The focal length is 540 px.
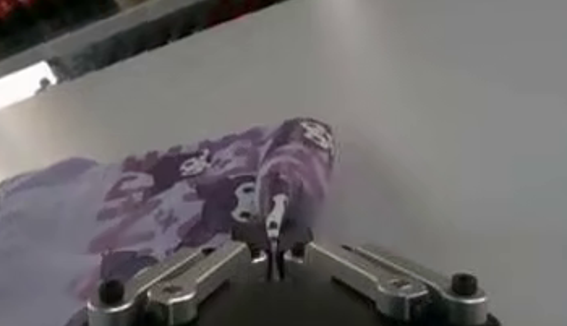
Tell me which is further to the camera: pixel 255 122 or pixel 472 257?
pixel 255 122

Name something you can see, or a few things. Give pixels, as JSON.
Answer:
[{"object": "printed cloth", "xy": [89, 242]}]

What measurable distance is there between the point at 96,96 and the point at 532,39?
0.406 metres

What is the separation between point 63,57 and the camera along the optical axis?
1.409 m

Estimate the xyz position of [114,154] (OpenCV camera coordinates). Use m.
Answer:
(-0.134, -0.007, 0.418)

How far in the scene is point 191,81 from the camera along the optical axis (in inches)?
18.56

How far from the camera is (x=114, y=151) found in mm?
424

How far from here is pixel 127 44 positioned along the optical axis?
136.5 cm

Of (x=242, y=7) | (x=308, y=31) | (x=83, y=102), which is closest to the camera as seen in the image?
(x=308, y=31)

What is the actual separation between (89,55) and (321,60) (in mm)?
1115

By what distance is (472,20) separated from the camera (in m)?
0.362

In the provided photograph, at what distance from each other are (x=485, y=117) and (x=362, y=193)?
2.98 inches

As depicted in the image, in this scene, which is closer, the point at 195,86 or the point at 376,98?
the point at 376,98

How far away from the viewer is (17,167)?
475 mm

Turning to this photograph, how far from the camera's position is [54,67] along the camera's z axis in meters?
1.452

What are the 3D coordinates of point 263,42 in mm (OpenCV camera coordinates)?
(-19, -108, 476)

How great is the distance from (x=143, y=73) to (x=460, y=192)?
0.379m

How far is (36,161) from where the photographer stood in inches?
18.58
